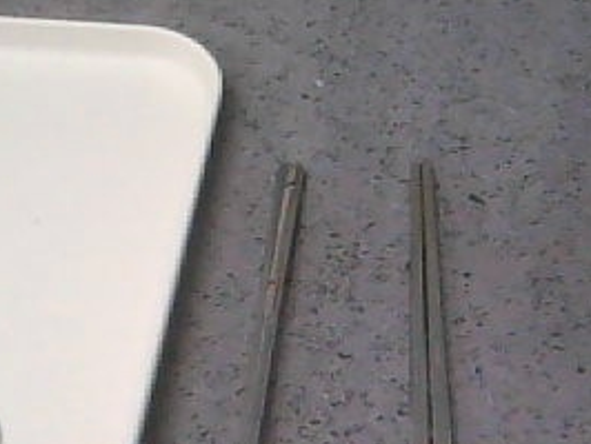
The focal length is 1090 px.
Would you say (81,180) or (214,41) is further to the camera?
(214,41)

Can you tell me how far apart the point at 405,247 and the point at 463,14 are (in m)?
0.13

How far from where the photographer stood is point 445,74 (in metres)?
0.41

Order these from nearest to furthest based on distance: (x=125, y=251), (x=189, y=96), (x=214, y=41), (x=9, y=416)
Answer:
(x=9, y=416), (x=125, y=251), (x=189, y=96), (x=214, y=41)

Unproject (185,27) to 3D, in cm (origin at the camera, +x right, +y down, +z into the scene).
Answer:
(-4.3, -7.6, 43.5)

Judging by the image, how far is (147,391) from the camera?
0.31 m

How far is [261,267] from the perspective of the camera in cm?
35.1

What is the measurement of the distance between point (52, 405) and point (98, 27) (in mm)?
156

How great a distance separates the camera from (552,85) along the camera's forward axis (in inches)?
15.92

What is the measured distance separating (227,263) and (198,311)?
21mm

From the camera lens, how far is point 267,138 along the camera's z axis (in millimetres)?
391

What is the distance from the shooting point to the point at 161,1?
17.58 inches

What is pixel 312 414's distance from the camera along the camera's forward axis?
1.029ft

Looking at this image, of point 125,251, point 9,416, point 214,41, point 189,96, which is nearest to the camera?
point 9,416

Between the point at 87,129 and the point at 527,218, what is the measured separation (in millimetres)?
157

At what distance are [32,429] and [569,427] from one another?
151 millimetres

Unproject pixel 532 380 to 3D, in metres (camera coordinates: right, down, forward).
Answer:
(0.070, 0.047, 0.317)

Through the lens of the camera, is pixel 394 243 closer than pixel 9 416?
No

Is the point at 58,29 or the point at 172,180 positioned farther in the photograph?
the point at 58,29

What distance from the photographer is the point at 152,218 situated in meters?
0.36

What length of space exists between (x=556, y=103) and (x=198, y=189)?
0.14m

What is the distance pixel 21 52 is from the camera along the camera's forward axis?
0.42 meters

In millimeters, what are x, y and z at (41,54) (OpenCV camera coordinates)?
(-94, -63, 420)
